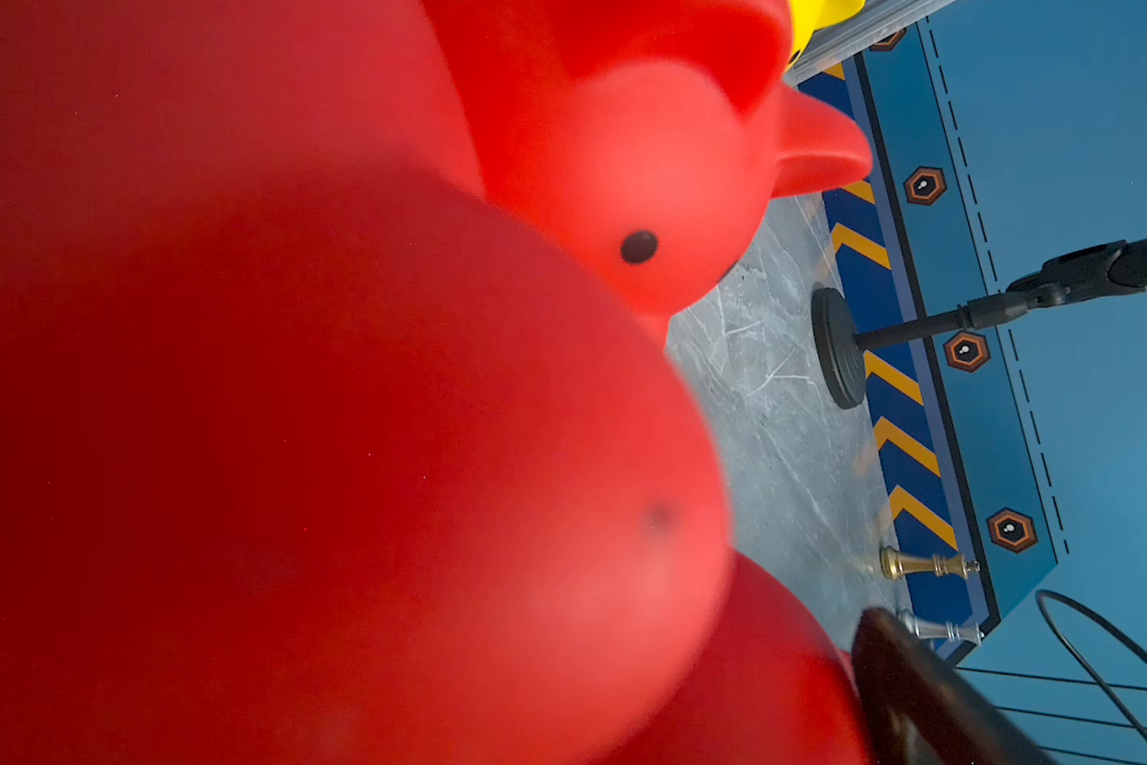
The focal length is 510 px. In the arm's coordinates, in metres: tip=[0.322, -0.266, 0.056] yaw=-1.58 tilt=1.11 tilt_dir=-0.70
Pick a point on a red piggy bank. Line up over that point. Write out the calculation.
Red piggy bank: pixel (611, 19)
Where the gripper would land: (618, 640)
Error right in the image ≈ -0.042 m
Error up in the image ≈ 0.082 m
Image right, in the arm's axes = (cos(yaw), sin(yaw)) = (cos(-1.58), sin(-1.58)) = (-0.009, -1.000)
Image up, in the arm's axes = (-sin(yaw), cos(yaw)) = (1.000, -0.009)
Move = error right · image right + error up · image up = -0.042 · (-0.009, -1.000) + 0.082 · (1.000, -0.009) = (0.082, 0.041) m
Goal = tip + move = (0.322, -0.266) + (0.082, 0.041) = (0.404, -0.225) m
Distance to move = √(0.082² + 0.041²) = 0.092 m
Already lined up (within 0.02 m)? 0.092 ≥ 0.02, so no
